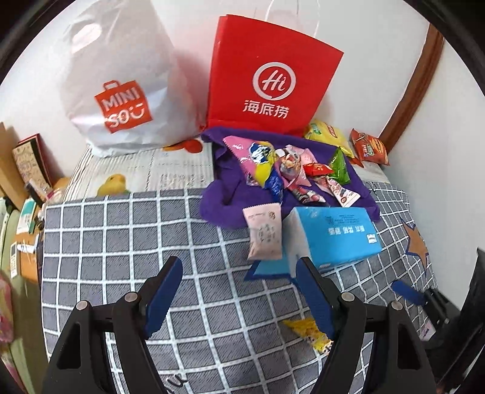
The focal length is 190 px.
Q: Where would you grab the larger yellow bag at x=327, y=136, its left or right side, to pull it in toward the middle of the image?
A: left
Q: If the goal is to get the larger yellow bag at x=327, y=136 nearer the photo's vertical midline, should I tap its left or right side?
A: right
